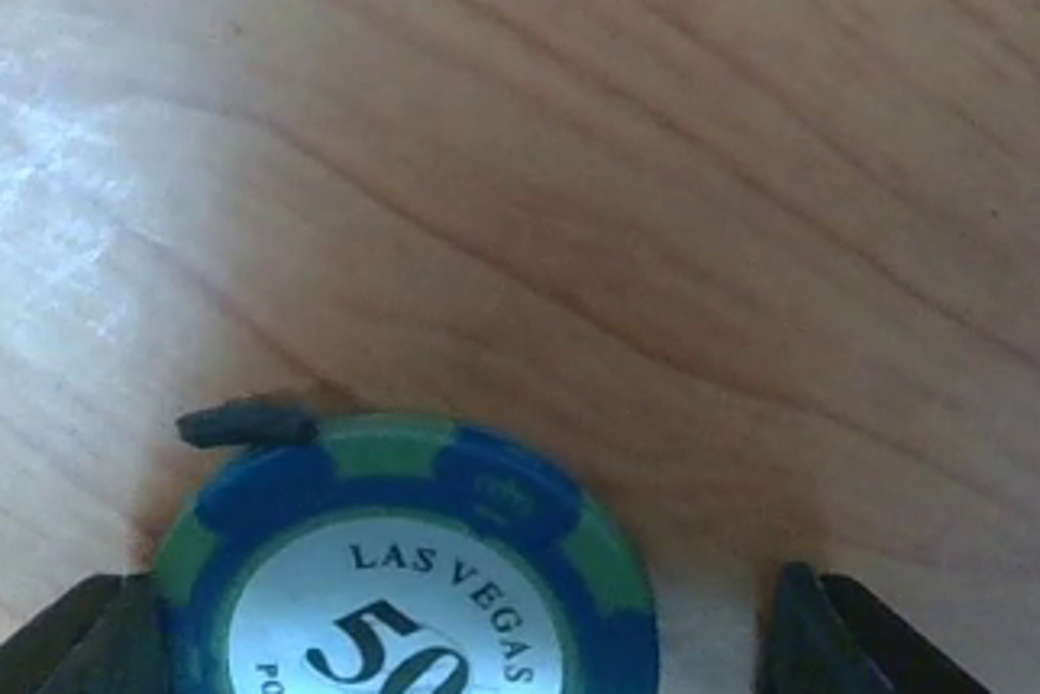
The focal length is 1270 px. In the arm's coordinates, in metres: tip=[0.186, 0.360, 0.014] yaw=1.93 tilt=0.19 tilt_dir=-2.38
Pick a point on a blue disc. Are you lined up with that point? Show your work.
Blue disc: at (408, 621)
Where the gripper would land: (464, 639)
Error right in the image ~ -0.005 m
Error up in the image ~ 0.002 m
Image right, in the arm's axes = (cos(yaw), sin(yaw)) = (cos(1.93), sin(1.93)) = (-0.352, 0.936)
Image up, in the arm's axes = (-sin(yaw), cos(yaw)) = (-0.936, -0.352)
Move = error right * image right + error up * image up = -0.005 * (-0.352, 0.936) + 0.002 * (-0.936, -0.352) = (0.000, -0.005) m
Goal = tip + move = (0.186, 0.360) + (0.000, -0.005) = (0.186, 0.355) m
Distance to move = sqrt(0.000**2 + (-0.005)**2) = 0.005 m
Lined up (within 0.02 m)? 0.005 < 0.02, so yes
